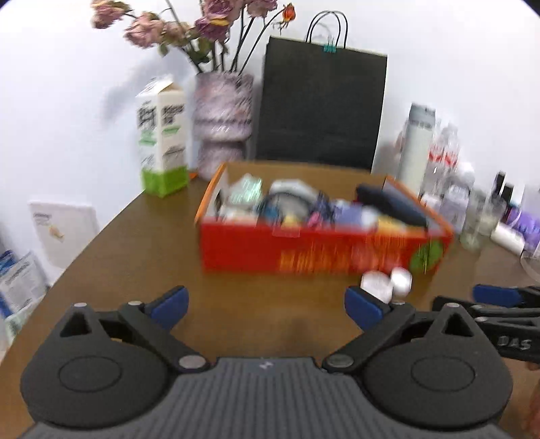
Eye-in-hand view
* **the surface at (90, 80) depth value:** 0.511 meters
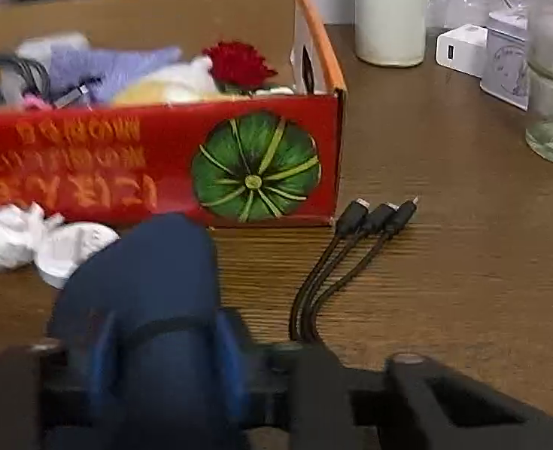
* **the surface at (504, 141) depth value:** 0.352 meters
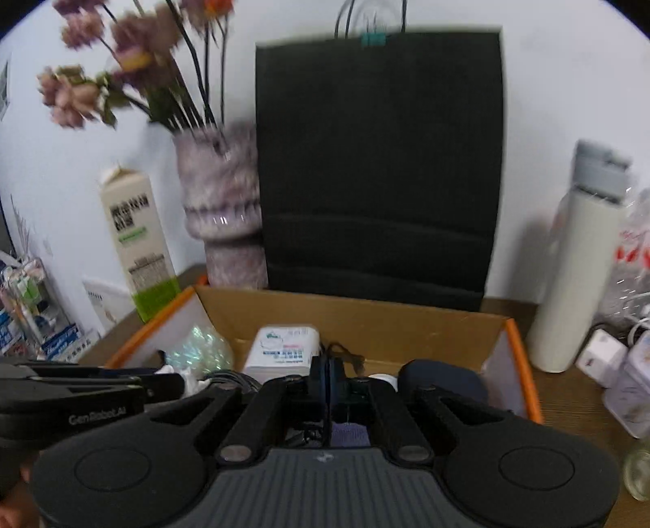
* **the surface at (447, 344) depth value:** 0.261 meters
